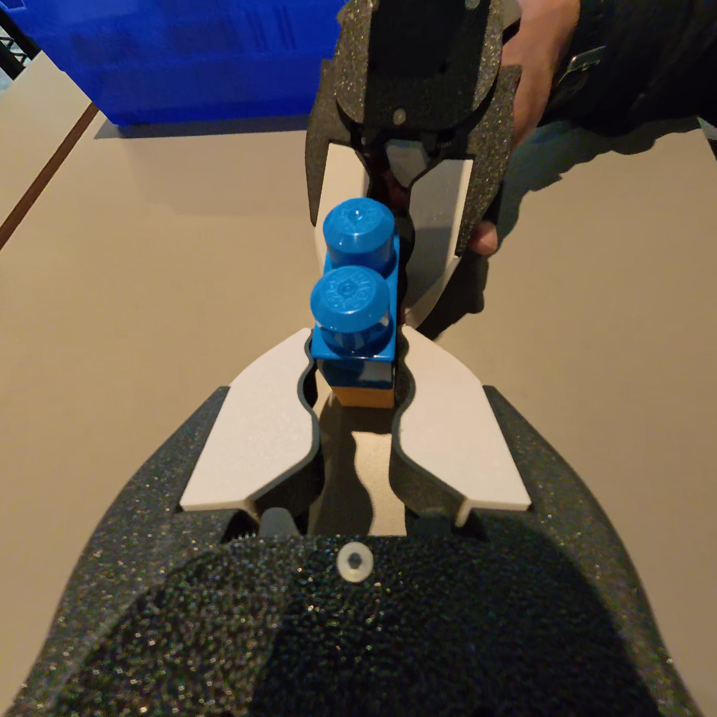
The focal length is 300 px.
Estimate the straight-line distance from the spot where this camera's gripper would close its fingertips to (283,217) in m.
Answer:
0.162

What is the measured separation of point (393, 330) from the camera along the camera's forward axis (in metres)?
0.111

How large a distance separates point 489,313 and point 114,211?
0.339 meters

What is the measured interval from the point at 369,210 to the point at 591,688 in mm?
122

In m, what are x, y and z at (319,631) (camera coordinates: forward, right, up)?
(0.043, -0.006, -0.039)

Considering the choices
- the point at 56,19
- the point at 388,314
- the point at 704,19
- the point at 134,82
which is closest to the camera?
the point at 388,314

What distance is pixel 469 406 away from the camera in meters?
0.088

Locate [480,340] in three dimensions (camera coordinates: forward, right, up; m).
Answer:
(0.186, 0.076, 0.011)

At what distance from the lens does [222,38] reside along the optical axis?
0.245 metres

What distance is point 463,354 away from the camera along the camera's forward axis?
0.184 metres

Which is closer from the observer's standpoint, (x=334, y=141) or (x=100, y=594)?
(x=100, y=594)

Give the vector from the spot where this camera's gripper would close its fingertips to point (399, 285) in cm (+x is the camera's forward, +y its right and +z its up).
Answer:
(3.4, 2.4, 3.3)

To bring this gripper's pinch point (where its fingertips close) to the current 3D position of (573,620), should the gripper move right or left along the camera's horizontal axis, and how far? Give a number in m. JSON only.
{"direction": "right", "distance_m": 0.032}

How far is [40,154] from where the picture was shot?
33.0cm

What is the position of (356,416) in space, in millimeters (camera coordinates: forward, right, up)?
(178, -1, -35)

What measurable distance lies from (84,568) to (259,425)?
40mm

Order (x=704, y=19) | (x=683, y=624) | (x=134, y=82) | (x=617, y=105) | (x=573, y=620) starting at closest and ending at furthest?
1. (x=573, y=620)
2. (x=683, y=624)
3. (x=704, y=19)
4. (x=617, y=105)
5. (x=134, y=82)

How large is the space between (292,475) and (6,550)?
0.754ft

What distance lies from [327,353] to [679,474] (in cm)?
18.2

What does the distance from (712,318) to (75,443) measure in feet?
1.290

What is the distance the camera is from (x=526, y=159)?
0.239 meters

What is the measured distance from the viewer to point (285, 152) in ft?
0.918

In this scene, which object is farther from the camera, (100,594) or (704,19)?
(704,19)

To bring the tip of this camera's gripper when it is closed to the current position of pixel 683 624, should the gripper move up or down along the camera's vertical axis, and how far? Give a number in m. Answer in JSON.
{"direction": "down", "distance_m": 0.121}

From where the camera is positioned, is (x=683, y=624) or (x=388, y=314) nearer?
(x=388, y=314)

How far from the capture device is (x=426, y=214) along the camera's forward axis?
14.7cm

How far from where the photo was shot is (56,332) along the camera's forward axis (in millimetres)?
231
